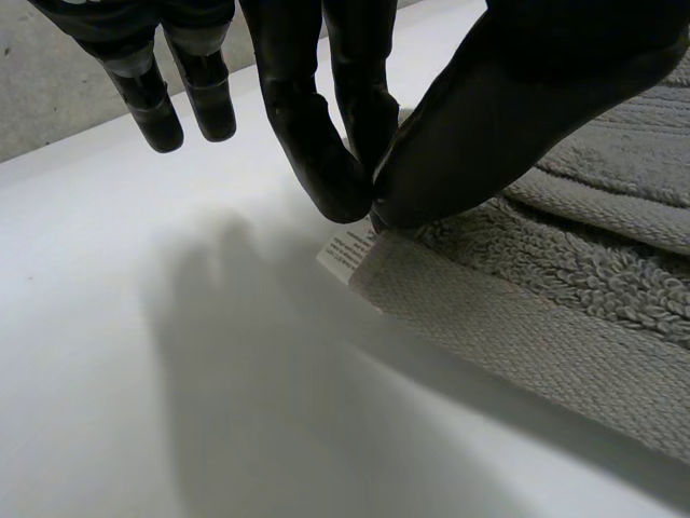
how far away is pixel (28, 94) from the camera in this shot
[A] 480 millimeters
[B] 1413 millimeters
[C] 280 millimeters
[D] 824 millimeters
A
how far away is pixel (65, 108) from the camera in this shot
[A] 504 millimeters
[B] 724 millimeters
[C] 1041 millimeters
[D] 351 millimeters
A
how far away is pixel (97, 130) from the camera in this shot
[A] 1094 millimeters
[B] 504 millimeters
[C] 5144 millimeters
[D] 2372 millimeters
B
how far away is pixel (127, 132) from the camera in this shot
[A] 681 millimeters
[B] 449 millimeters
B
how far away is pixel (107, 91) from the camera in this shot
[A] 520 millimeters
[B] 779 millimeters
[C] 1166 millimeters
A
